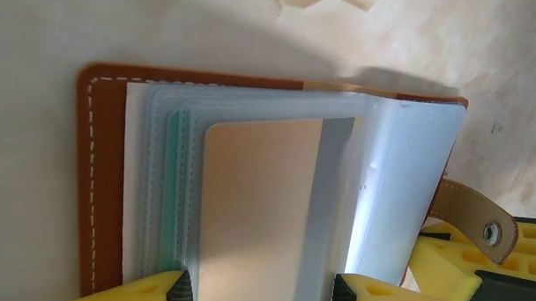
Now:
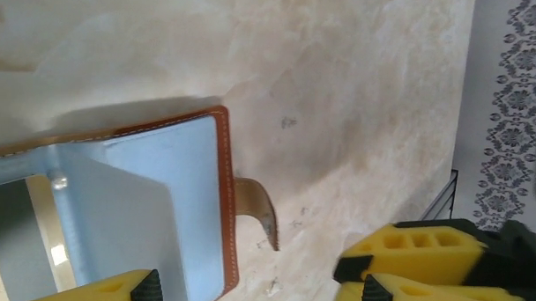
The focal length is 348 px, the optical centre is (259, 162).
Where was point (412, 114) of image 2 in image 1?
out of view
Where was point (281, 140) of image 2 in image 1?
[486, 145]
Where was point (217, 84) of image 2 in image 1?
[468, 69]
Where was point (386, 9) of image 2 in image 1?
out of view
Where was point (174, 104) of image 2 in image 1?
[435, 79]
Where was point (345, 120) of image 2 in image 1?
[534, 141]
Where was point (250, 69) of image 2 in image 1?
[494, 61]
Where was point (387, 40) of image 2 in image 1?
out of view
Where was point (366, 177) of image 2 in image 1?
[526, 209]
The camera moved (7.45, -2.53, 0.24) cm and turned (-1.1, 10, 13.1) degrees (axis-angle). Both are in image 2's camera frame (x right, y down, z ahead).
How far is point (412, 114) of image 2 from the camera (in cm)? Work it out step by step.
Match in image 1: out of view, so can't triangulate
Depth ≈ 37.8 cm
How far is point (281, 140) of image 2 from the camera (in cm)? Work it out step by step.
Match in image 1: (486, 145)
Lens distortion: small
Corrected for the turn = (486, 145) rotated by (1.1, -10, -13.1) degrees = (399, 100)
Disparity in x = 399 - 281 = 118 px
Pixels from centre = 399 - 259 = 140 px
Depth = (focal length × move right - pixels from centre × move ahead) / disparity = (348 × 7.45 - 140 × 0.24) / 118 = (2592.6 - 33.6) / 118 = 2559 / 118 = 21.7 cm
